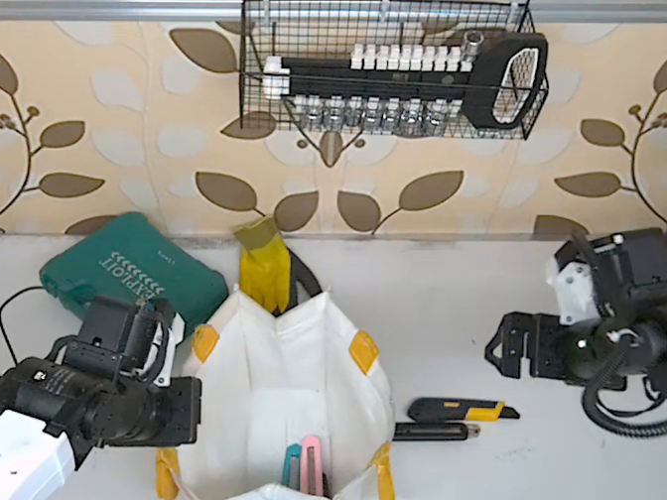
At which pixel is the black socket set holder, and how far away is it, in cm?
(417, 86), 86.0 cm
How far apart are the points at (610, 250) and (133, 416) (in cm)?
44.5
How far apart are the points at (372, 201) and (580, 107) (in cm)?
33.9
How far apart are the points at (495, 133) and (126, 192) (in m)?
0.60
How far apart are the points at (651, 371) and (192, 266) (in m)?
0.72
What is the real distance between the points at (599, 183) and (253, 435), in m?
0.69
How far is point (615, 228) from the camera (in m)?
1.25
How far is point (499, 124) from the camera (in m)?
0.90
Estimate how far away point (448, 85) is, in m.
0.86
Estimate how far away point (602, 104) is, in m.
1.06
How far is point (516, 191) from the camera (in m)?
1.19
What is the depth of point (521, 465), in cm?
97.7
